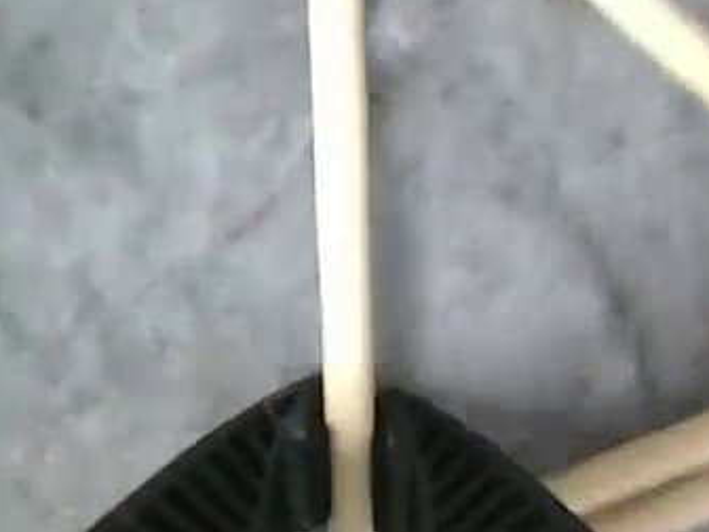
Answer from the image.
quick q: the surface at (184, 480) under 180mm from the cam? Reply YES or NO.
YES.

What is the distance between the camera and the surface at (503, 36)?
Around 108mm.

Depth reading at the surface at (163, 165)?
About 112mm from the camera.

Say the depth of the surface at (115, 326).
119mm or so.

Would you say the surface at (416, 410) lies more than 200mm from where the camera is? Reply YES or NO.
NO.

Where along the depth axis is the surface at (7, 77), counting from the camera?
The camera is 109mm from the surface at (7, 77).

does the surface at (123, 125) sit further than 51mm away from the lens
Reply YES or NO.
YES.

